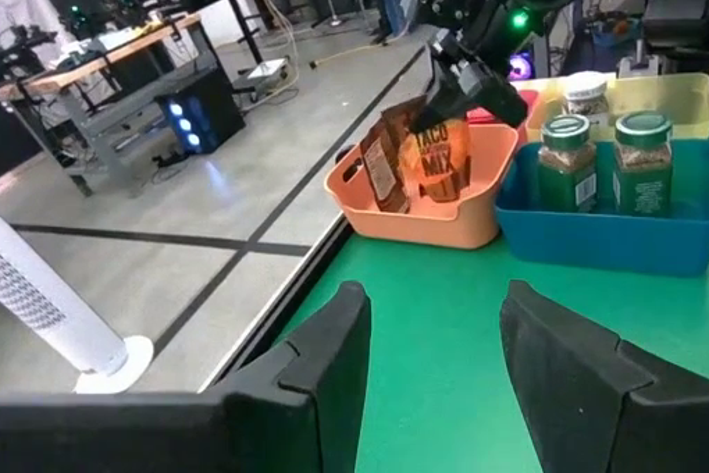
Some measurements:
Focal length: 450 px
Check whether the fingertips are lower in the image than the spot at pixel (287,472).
no
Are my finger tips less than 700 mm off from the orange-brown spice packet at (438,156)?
yes
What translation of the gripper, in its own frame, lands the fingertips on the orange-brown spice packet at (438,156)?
right: 37 mm, down: 37 mm, forward: 374 mm
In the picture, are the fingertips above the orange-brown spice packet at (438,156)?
no
